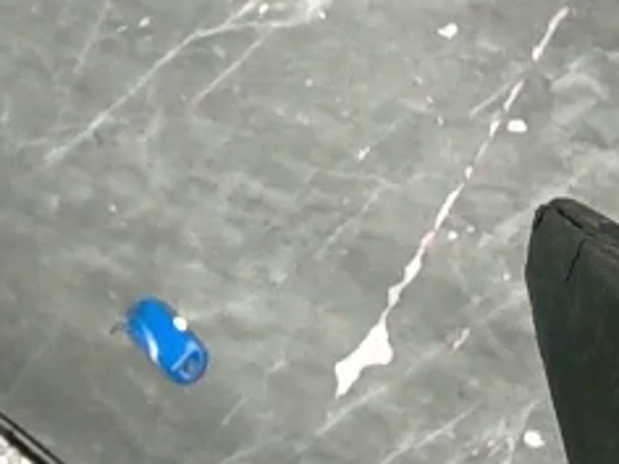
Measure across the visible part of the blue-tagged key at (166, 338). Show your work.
Real size ≈ 4.8 cm
Edge pixels: (135, 304), (201, 376)
Size in pixels = √((201 − 135)² + (376 − 304)²) = 98 px
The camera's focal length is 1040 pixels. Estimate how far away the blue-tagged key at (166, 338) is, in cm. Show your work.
Depth = focal length × real size ÷ size in pixels = 1040 × 4.8 ÷ 98 = 50.9 cm
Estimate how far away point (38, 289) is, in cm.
53.8
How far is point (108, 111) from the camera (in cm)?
55.5
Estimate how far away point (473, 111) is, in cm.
50.1
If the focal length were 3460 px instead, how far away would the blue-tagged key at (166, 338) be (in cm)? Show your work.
Depth = focal length × real size ÷ size in pixels = 3460 × 4.8 ÷ 98 = 169.5 cm
